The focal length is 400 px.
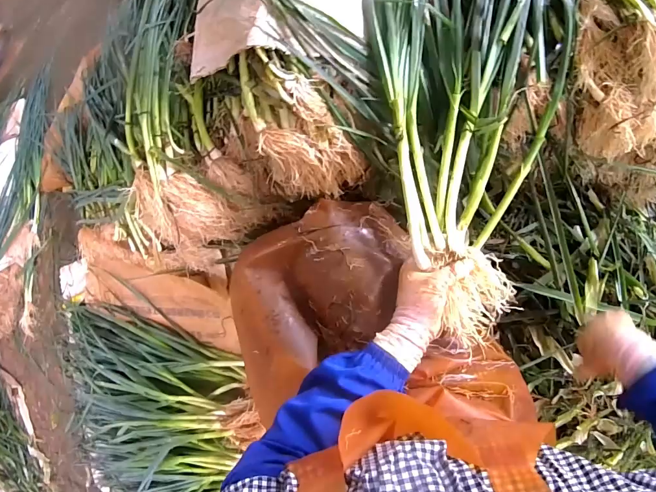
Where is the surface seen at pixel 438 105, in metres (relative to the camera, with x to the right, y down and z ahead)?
(0.148, -0.198, 0.515)

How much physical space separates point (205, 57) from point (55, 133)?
1189 millimetres

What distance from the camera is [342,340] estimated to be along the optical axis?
546 millimetres

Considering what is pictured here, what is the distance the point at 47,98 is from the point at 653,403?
2.116 meters

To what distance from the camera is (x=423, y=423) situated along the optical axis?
0.334 meters

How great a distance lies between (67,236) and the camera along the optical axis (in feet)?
4.110

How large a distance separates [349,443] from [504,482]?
12.9cm

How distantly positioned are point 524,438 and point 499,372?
20.1cm

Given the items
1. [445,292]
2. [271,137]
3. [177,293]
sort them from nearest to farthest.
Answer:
[445,292] < [271,137] < [177,293]

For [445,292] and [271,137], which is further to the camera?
[271,137]

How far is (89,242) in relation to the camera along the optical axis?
937mm

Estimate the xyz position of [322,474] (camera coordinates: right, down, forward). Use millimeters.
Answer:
(-10, 180, 279)

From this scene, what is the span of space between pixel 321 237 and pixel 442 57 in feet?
1.006

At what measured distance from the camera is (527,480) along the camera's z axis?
0.234 metres

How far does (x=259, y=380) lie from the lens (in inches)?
22.49

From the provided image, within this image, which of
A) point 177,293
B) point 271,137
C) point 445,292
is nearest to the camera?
point 445,292

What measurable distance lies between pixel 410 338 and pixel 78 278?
1.193 meters

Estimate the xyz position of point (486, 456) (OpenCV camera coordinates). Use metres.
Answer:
(0.128, 0.178, 0.282)

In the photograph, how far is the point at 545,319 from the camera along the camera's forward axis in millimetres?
621

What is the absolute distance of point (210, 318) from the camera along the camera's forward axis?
3.082 ft

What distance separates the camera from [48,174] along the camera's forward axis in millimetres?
1255
